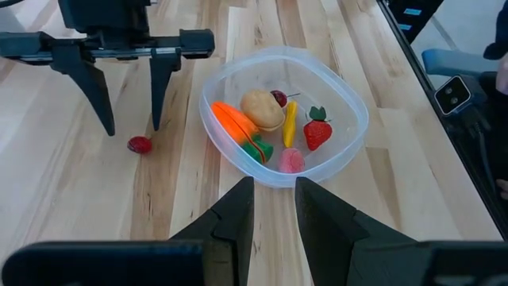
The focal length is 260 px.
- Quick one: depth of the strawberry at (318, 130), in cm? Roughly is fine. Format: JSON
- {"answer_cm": 30}
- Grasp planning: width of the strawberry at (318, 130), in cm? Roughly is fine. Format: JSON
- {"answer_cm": 3}
